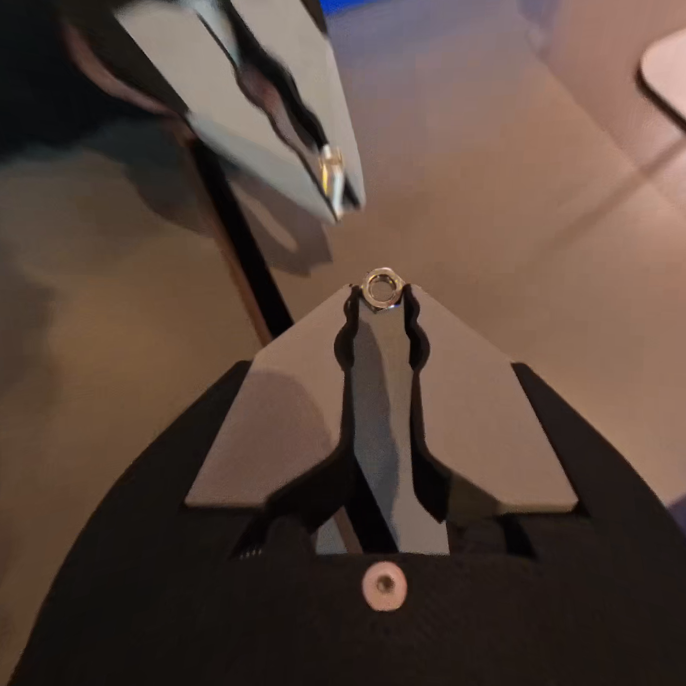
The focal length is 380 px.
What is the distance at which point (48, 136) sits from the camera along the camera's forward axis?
276 millimetres

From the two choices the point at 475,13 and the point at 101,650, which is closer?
the point at 101,650

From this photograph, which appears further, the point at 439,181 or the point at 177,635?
the point at 439,181

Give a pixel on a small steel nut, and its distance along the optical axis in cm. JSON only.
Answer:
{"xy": [382, 289], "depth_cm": 15.2}

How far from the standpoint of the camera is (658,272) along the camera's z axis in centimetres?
18.5

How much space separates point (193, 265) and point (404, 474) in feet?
0.56

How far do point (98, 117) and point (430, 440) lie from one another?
1.060 ft

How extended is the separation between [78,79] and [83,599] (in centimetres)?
30.2

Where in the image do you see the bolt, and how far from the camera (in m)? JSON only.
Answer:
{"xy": [332, 175], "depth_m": 0.144}

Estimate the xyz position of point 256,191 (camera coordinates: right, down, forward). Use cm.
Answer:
(-5.3, -9.8, 24.8)

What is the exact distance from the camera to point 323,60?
0.15 meters

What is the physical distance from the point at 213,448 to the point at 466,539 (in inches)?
1.89

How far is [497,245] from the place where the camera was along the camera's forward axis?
20.7 cm

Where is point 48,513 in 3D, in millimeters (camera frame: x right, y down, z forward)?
(-140, 82, 207)

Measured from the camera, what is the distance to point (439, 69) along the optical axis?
255 mm

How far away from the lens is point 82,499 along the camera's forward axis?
0.21 metres

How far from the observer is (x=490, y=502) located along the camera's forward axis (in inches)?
2.48

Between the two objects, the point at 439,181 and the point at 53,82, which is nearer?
the point at 439,181

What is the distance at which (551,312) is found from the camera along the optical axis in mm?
190
